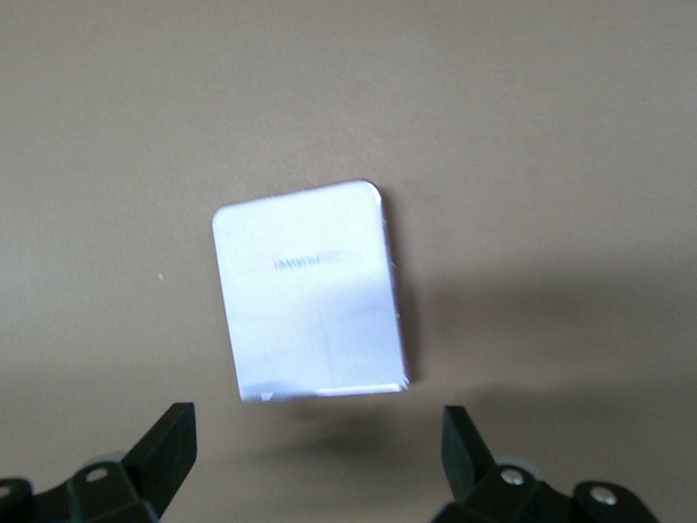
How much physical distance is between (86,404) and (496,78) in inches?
9.84

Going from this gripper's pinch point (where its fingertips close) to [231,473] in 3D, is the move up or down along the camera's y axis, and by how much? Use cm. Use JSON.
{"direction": "down", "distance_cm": 4.1}

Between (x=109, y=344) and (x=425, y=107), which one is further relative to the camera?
(x=109, y=344)

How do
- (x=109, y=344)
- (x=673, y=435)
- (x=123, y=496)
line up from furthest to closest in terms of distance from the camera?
(x=109, y=344)
(x=673, y=435)
(x=123, y=496)

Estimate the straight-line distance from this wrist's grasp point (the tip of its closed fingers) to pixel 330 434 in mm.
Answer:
34

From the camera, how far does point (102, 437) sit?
0.213 meters

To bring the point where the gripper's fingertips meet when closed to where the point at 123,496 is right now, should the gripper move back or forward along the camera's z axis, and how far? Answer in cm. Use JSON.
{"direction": "back", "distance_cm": 6.6}

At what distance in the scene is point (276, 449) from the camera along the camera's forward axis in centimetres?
19.7

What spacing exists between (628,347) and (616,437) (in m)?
0.038

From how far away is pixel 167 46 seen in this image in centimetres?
20.0

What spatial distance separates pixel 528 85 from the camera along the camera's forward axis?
172 millimetres

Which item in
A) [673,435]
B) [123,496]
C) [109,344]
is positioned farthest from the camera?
[109,344]

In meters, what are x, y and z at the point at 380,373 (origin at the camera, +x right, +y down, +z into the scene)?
(0.012, 0.044, 0.169)

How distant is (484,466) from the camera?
113 millimetres

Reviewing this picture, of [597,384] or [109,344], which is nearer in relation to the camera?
[597,384]

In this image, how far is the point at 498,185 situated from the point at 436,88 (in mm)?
49

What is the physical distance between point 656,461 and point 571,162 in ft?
0.411

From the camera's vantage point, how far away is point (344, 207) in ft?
0.559

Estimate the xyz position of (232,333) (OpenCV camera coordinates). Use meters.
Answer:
(-0.052, 0.031, 0.183)

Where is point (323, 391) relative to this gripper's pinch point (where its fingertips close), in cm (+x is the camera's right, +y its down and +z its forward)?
(-0.1, -0.6, 1.1)

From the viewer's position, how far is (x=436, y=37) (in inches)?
7.02

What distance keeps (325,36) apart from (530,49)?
0.288 ft

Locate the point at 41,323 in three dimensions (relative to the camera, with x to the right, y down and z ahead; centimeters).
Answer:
(-16.1, 3.1, 21.8)

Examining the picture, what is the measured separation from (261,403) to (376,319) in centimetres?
7.3

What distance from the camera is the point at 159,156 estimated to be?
0.202m

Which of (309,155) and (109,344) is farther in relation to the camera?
(109,344)

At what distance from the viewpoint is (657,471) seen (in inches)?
6.62
